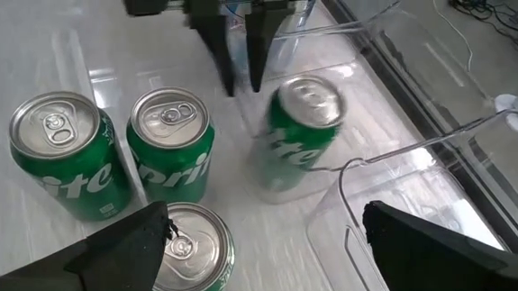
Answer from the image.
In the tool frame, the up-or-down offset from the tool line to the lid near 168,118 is 1.0 centimetres up.
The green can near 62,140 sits 15.5 centimetres from the gripper's fingertips.
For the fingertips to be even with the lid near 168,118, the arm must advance 11.8 centimetres.
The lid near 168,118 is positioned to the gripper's left.
